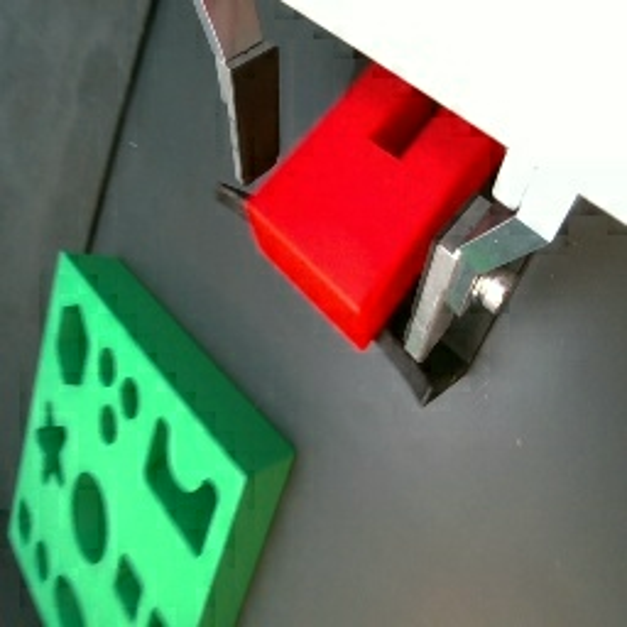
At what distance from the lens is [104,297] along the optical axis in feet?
0.949

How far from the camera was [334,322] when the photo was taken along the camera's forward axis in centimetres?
15.4

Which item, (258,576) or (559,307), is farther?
(258,576)

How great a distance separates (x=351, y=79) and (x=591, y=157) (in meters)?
0.185

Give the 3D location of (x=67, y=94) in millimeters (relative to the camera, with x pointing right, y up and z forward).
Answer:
(-206, 144, 328)

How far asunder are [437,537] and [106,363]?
0.245 metres

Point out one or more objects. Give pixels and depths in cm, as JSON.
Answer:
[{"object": "dark fixture", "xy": [442, 375], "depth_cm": 14.8}]

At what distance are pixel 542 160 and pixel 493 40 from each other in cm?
1.8

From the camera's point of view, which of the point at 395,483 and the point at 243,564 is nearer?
the point at 395,483

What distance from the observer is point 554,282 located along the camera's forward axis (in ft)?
0.569

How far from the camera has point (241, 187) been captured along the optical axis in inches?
10.80

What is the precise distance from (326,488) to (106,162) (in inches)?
11.64

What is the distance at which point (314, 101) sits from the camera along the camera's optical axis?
242 mm

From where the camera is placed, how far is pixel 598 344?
0.540ft

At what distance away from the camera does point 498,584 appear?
0.186 metres

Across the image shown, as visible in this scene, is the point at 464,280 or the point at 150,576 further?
the point at 150,576

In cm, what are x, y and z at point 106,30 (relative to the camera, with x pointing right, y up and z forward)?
(-16.7, 18.0, 31.8)

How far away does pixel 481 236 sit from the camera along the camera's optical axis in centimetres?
9.9
